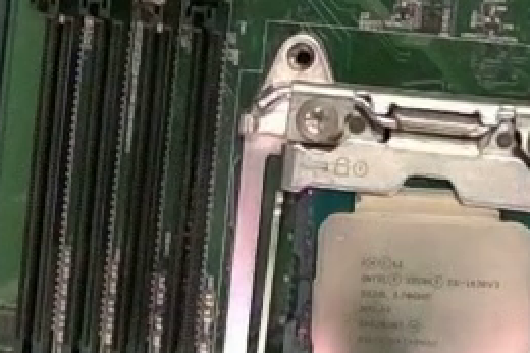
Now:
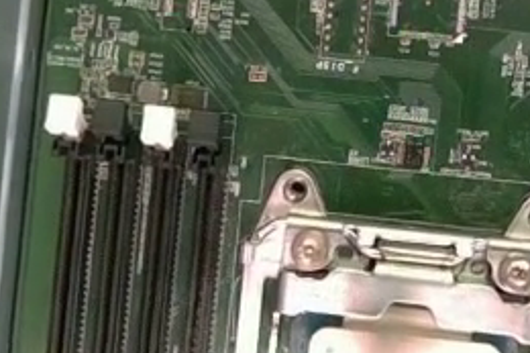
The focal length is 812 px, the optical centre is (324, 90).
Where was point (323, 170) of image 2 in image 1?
[331, 35]
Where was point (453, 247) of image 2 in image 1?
[477, 116]
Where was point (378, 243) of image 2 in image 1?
[393, 112]
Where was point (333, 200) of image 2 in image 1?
[343, 68]
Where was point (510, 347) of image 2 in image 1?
out of view
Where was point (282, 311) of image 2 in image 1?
[286, 188]
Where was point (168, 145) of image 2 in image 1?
out of view
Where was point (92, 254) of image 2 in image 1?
[76, 130]
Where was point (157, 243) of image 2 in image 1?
[148, 117]
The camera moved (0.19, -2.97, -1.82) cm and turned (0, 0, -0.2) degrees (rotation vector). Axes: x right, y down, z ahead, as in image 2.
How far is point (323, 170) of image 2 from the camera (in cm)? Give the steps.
Match in image 1: (331, 35)
Lens distortion: small
Corrected for the turn = (331, 35) rotated by (0, 0, 0.2) degrees = (331, 35)
Shift in y = 35 - 170 = -135 px
Pixels from centre = 35 - 90 = -55 px
Depth = (focal length * move down - pixels from centre * move ahead) / shift = (812 * (-2.97) - (-55) * (-1.82)) / (-135) = (-2411.64 - 100.1) / (-135) = -2511.74 / (-135) = 18.6 cm
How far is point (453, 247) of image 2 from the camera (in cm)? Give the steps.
Match in image 1: (477, 116)
Lens distortion: small
Corrected for the turn = (477, 116) rotated by (0, 0, 0.2) degrees = (477, 117)
Shift in y = 117 - 247 = -130 px
Pixels from centre = 117 - 90 = 27 px
Depth = (focal length * move down - pixels from centre * move ahead) / shift = (812 * (-2.97) - 27 * (-1.82)) / (-130) = (-2411.64 - (-49.14)) / (-130) = -2362.5 / (-130) = 18.2 cm
